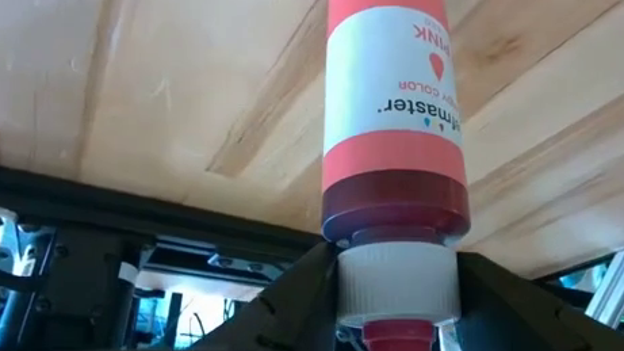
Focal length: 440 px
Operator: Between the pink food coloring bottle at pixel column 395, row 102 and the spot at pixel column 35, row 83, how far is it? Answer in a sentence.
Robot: The actual distance between the spot at pixel column 35, row 83 and the pink food coloring bottle at pixel column 395, row 102 is close to 153 millimeters.
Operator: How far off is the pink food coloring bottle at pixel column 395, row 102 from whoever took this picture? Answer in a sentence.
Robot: Measured from the camera, the pink food coloring bottle at pixel column 395, row 102 is 102 millimeters away.
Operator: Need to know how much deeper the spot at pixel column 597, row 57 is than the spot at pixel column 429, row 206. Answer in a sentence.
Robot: Depth-wise, the spot at pixel column 597, row 57 exceeds the spot at pixel column 429, row 206 by 64 millimeters.
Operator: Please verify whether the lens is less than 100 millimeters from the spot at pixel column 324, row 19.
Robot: nope
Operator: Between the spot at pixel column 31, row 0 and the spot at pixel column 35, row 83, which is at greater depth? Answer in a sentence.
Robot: For the spot at pixel column 31, row 0 versus the spot at pixel column 35, row 83, the deeper object is the spot at pixel column 35, row 83.
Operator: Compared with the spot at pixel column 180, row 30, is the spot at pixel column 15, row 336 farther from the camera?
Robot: yep
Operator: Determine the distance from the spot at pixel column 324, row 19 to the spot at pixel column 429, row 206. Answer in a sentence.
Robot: The distance from the spot at pixel column 324, row 19 to the spot at pixel column 429, row 206 is 85 millimeters.
